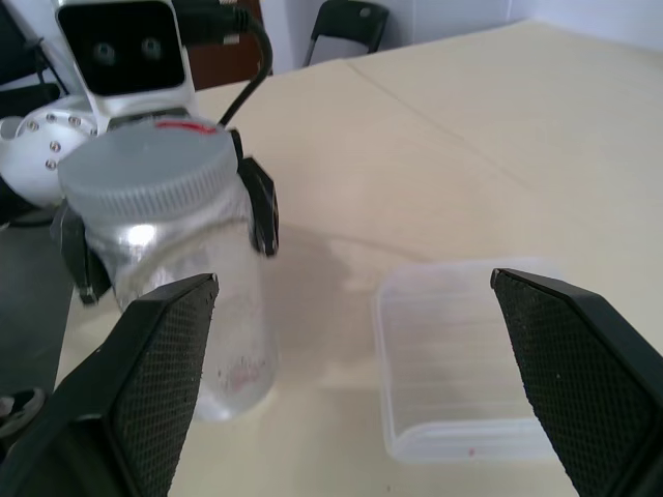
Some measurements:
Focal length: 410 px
Q: I'm trying to figure out how much farther back the spot at <358, 67> is than the spot at <180, 92>. Any idea?
A: 461 millimetres
Q: how far away is the spot at <161, 123> from the camera in this shot
A: 142 millimetres
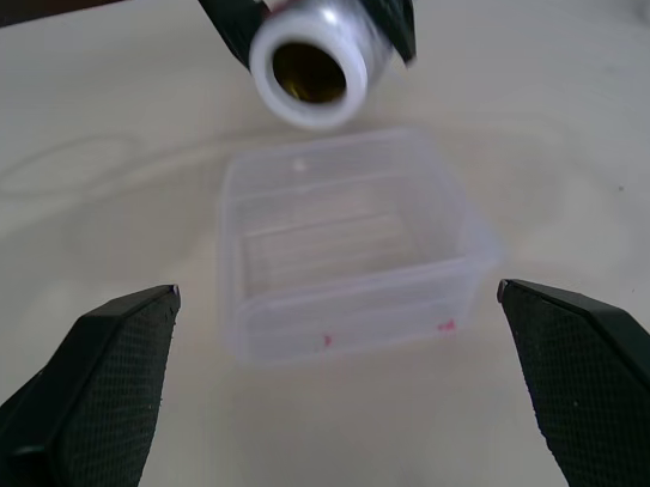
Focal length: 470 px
Q: I'm trying to figure out how much farther back the box near <348, 242> is than the spot at <623, 361>. Any idea?
A: 179 millimetres
Q: how far away is the spot at <24, 212> from the camera in this shot
A: 287 millimetres
